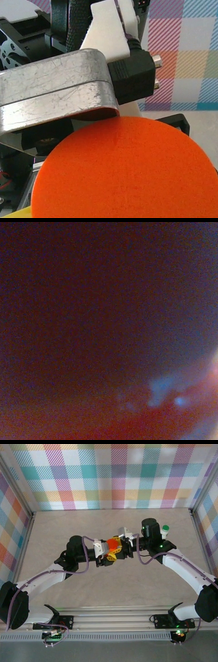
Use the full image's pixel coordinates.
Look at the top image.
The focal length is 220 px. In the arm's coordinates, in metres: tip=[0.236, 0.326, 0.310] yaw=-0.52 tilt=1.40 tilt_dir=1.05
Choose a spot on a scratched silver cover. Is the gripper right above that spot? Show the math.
Scratched silver cover: pixel (55, 95)
Where the gripper would land: (115, 211)
Gap right in the image ≈ -0.019 m
Gap up in the image ≈ 0.007 m
Image right, in the arm's axes = (cos(yaw), sin(yaw)) = (cos(-0.52), sin(-0.52)) = (0.868, -0.497)
Image up, in the arm's axes = (-sin(yaw), cos(yaw)) = (0.497, 0.868)
Move = gap right × image right + gap up × image up = -0.019 × (0.868, -0.497) + 0.007 × (0.497, 0.868) = (-0.013, 0.016) m
Target = tip + move = (0.236, 0.326) + (-0.013, 0.016) = (0.223, 0.342) m
Distance to move = √((-0.013)² + 0.016²) = 0.021 m
Lined up (within 0.02 m)? 0.021 ≥ 0.02, so no
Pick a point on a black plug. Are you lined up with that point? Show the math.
Black plug: pixel (136, 75)
Where the gripper would land: (115, 211)
Gap right in the image ≈ 0.007 m
Gap up in the image ≈ 0.019 m
Image right, in the arm's axes = (cos(yaw), sin(yaw)) = (cos(-0.52), sin(-0.52)) = (0.868, -0.497)
Image up, in the arm's axes = (-sin(yaw), cos(yaw)) = (0.497, 0.868)
Move = gap right × image right + gap up × image up = 0.007 × (0.868, -0.497) + 0.019 × (0.497, 0.868) = (0.016, 0.013) m
Target = tip + move = (0.236, 0.326) + (0.016, 0.013) = (0.252, 0.339) m
Distance to move = √(0.016² + 0.013²) = 0.021 m
Lined up (within 0.02 m)? 0.021 ≥ 0.02, so no
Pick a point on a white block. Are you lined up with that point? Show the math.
White block: pixel (110, 23)
Where the gripper would land: (115, 211)
Gap right in the image ≈ -0.001 m
Gap up in the image ≈ 0.038 m
Image right, in the arm's axes = (cos(yaw), sin(yaw)) = (cos(-0.52), sin(-0.52)) = (0.868, -0.497)
Image up, in the arm's axes = (-sin(yaw), cos(yaw)) = (0.497, 0.868)
Move = gap right × image right + gap up × image up = -0.001 × (0.868, -0.497) + 0.038 × (0.497, 0.868) = (0.018, 0.033) m
Target = tip + move = (0.236, 0.326) + (0.018, 0.033) = (0.254, 0.359) m
Distance to move = √(0.018² + 0.033²) = 0.038 m
Lined up (within 0.02 m)? 0.038 ≥ 0.02, so no
